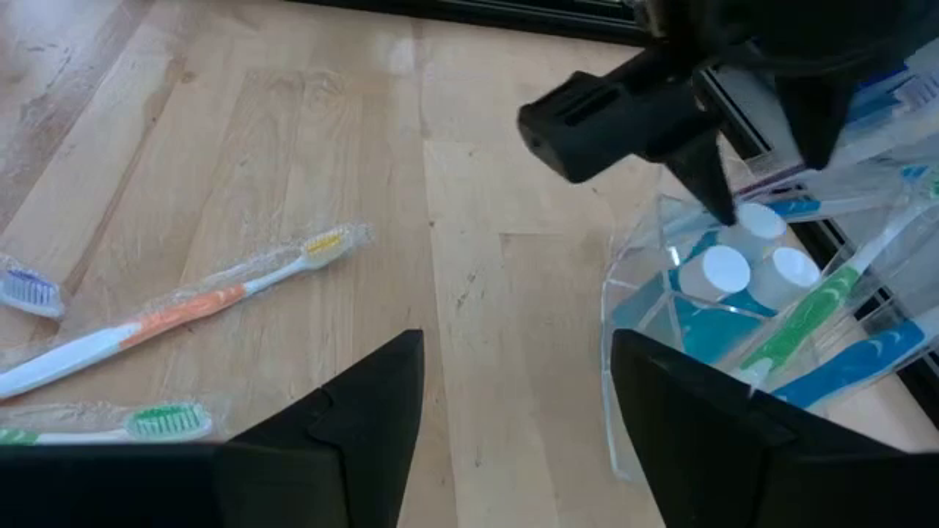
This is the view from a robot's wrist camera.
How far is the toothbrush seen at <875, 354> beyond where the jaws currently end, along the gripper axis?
43 mm from the fingertips.
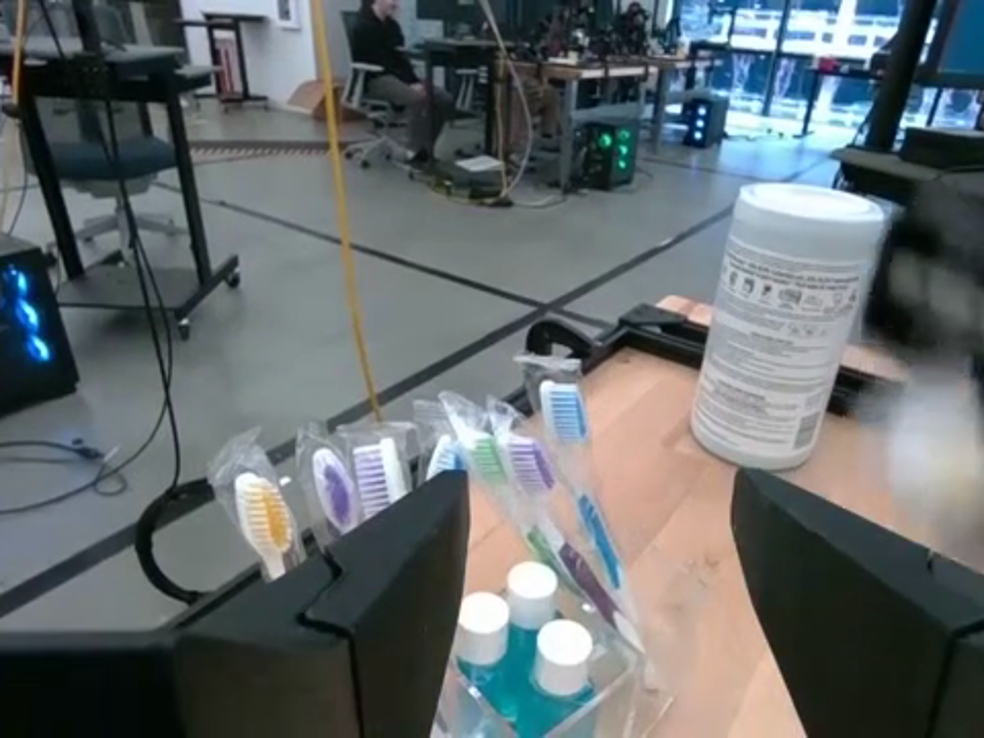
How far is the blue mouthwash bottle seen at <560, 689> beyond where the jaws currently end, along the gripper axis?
116 mm from the fingertips.
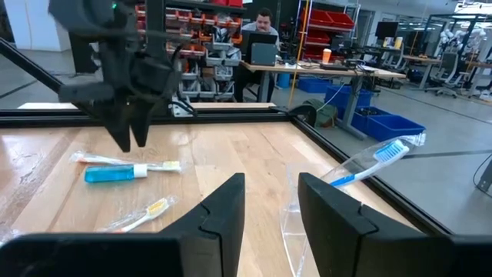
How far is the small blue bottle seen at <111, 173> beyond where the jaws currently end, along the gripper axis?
256 mm from the fingertips.
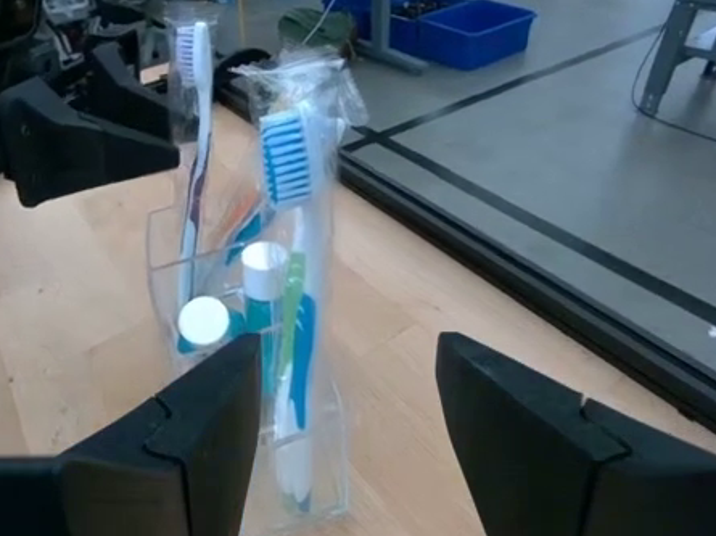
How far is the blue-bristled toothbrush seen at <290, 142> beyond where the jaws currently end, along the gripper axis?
52 mm from the fingertips.
